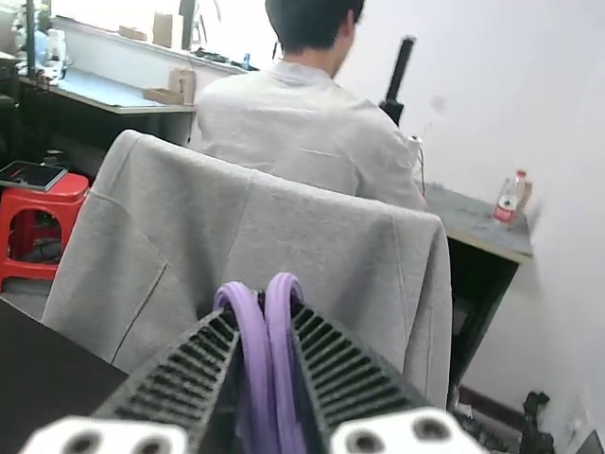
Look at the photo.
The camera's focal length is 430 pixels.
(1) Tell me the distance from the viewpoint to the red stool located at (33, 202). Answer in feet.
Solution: 5.1 feet
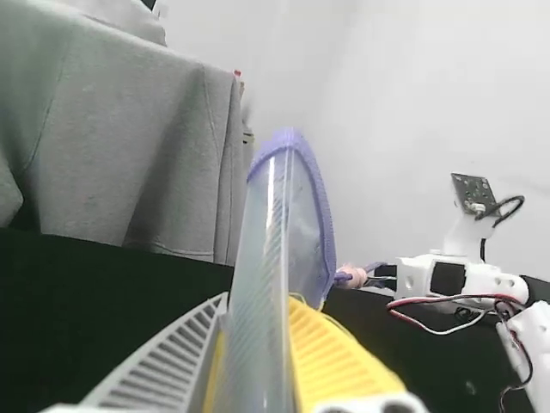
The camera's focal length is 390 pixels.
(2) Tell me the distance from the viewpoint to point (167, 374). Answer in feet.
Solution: 0.3 feet
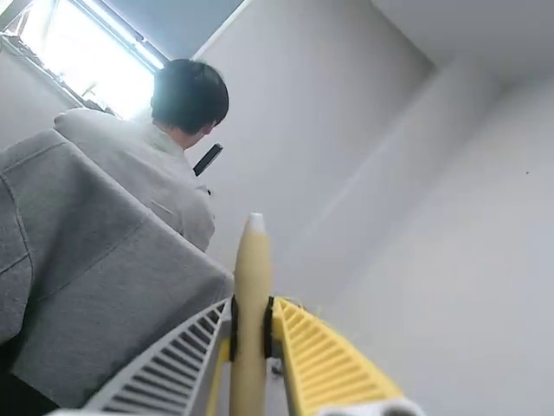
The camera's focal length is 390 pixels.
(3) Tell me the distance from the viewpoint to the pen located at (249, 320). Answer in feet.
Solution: 0.4 feet
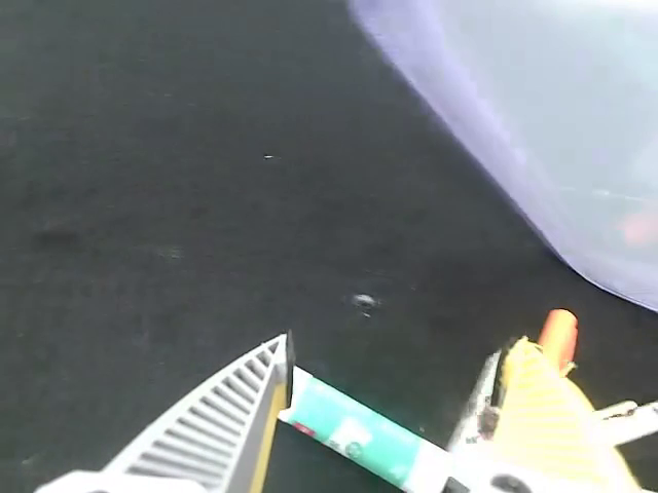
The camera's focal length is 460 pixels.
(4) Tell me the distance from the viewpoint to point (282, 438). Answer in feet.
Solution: 0.7 feet
